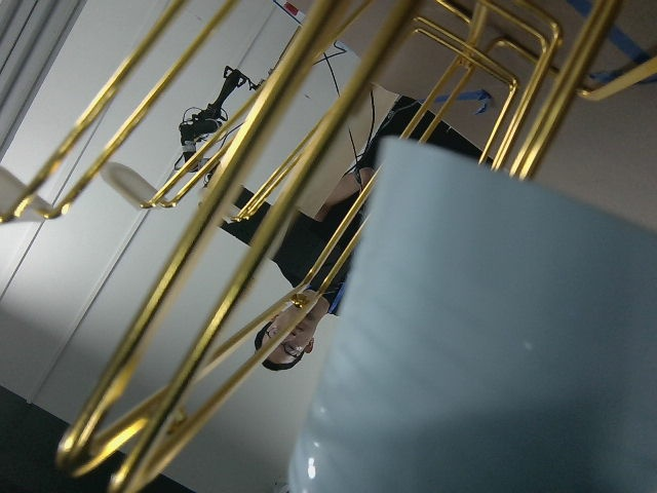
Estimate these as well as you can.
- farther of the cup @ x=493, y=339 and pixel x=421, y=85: pixel x=421, y=85
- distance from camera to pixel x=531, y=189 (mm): 88
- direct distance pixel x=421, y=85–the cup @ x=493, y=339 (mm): 436
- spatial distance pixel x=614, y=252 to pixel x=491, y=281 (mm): 22
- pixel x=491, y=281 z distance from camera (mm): 92
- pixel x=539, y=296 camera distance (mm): 89
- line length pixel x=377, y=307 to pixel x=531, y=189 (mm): 40
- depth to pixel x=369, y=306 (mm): 109
